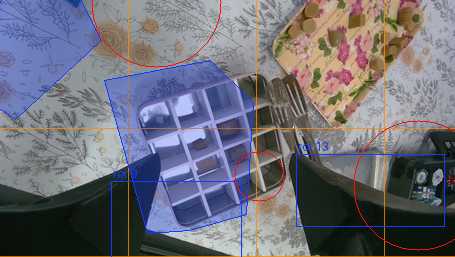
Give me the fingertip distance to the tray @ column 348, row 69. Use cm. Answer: 38.4 cm.
